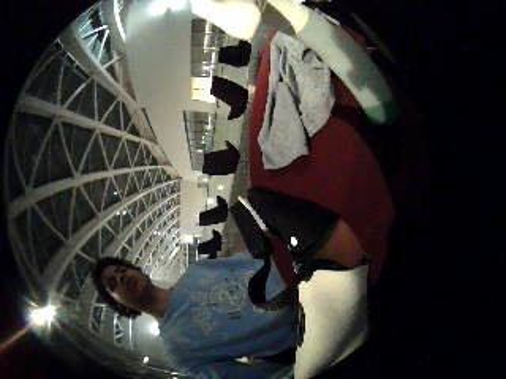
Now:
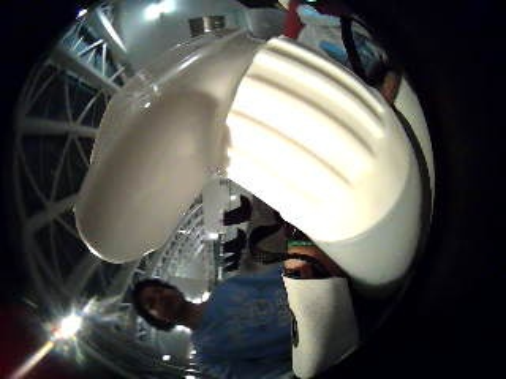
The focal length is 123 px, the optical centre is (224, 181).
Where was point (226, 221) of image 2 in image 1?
[203, 221]
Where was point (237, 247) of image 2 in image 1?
[213, 248]
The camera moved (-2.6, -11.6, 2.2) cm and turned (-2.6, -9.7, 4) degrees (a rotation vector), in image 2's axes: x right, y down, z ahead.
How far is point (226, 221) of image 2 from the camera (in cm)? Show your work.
Same point in image 1: (203, 221)
Lens distortion: small
Without the rotation = (203, 221) rotated by (2.6, 9.7, -4) degrees = (227, 215)
Disparity in y = 215 - 221 = -6 px, too small to triangulate
Depth by eye ≈ 332.5 cm
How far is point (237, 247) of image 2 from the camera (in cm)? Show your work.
Same point in image 1: (213, 248)
Lens distortion: too large to triangulate
Depth by eye ≈ 395.2 cm
